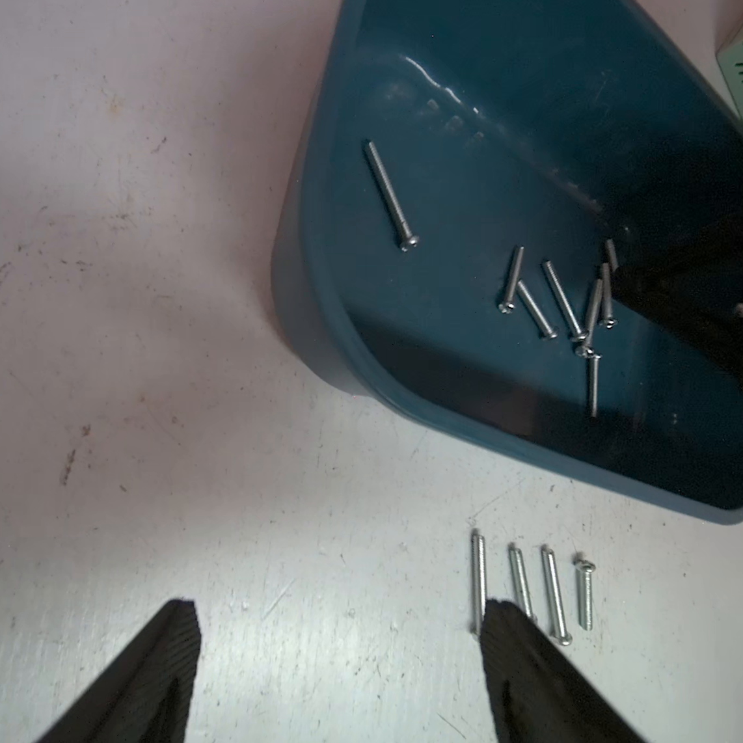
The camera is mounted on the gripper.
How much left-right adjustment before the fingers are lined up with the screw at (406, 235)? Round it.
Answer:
Right: 0.03 metres
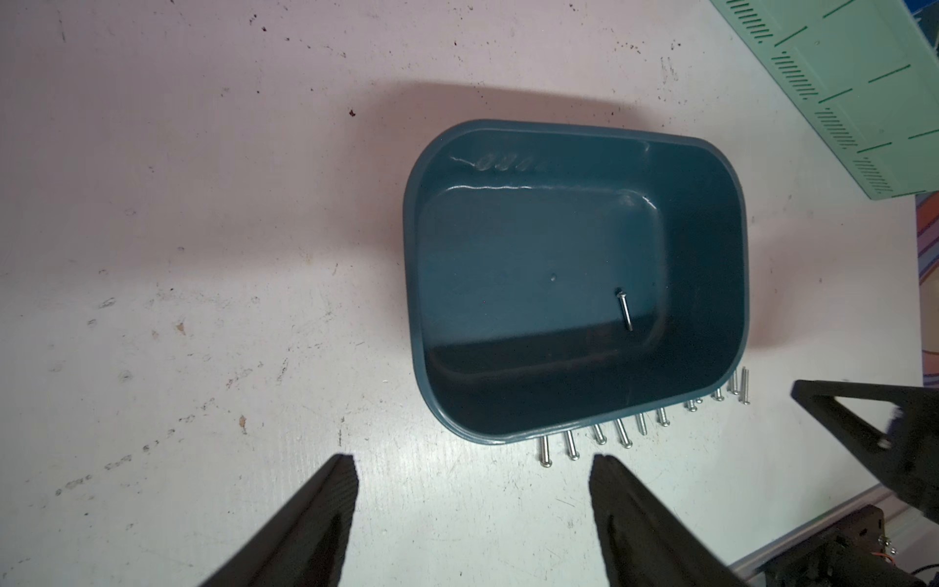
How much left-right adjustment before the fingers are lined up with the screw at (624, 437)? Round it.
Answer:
Right: 0.13 metres
